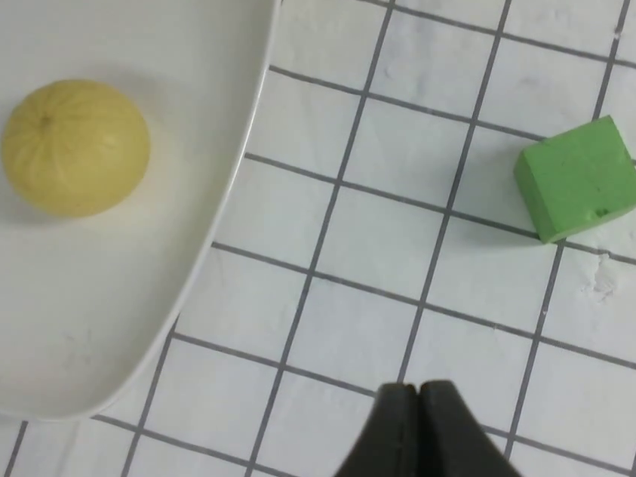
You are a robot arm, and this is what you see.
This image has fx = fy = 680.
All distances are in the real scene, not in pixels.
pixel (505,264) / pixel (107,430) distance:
17.6 cm
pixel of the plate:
(2,312)
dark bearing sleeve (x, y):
no dark bearing sleeve visible
